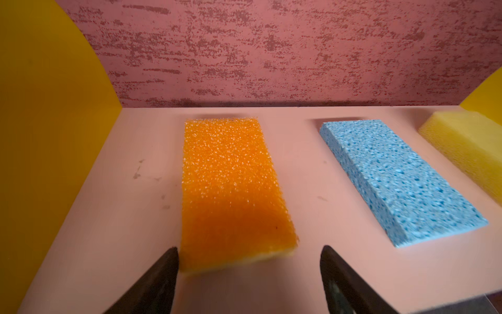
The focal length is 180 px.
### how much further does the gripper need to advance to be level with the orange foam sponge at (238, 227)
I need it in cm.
1.5 cm

